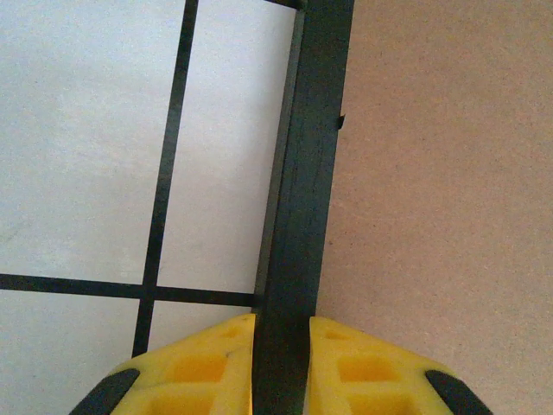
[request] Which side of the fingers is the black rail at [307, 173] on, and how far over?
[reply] right by 0.3 in
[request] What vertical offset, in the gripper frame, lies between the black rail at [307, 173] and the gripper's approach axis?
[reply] up by 1.5 in
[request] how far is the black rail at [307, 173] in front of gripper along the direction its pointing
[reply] 0.8 in
